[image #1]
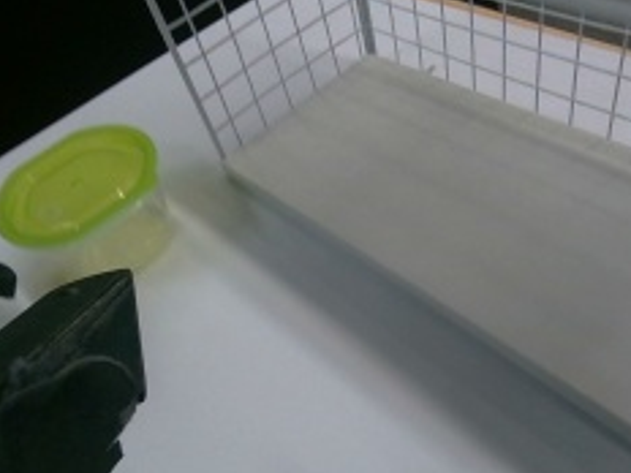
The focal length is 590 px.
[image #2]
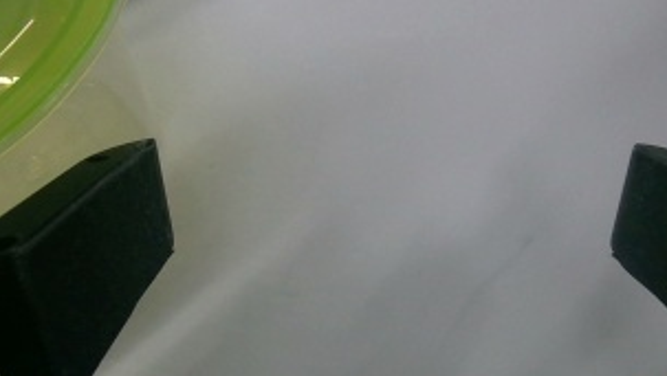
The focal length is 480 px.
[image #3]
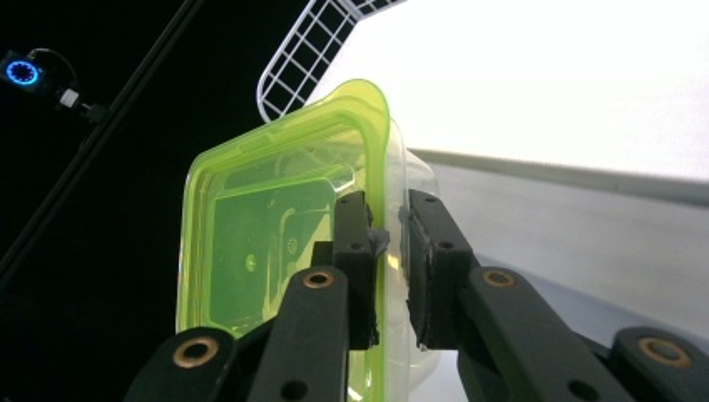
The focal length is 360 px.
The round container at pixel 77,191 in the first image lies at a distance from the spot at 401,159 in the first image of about 7.8 inches.
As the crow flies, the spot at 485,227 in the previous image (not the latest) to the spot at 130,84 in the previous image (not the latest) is 4.9 inches.
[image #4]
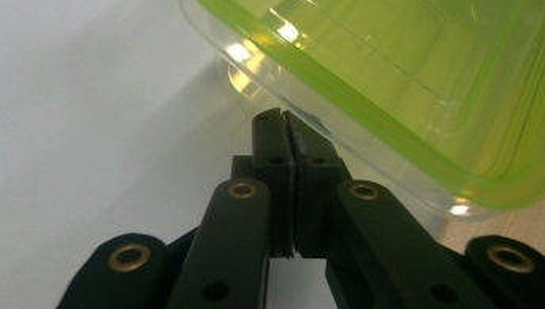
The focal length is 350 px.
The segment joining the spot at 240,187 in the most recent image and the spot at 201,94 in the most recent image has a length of 2.4 inches.
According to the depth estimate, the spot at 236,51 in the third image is 44.0 inches from the camera.
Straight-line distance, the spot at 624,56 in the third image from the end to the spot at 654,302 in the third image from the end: 3.4 inches.
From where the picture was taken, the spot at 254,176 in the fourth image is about 3.4 inches away.
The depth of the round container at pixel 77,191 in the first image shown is 14.3 inches.
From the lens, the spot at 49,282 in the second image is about 2.6 inches away.
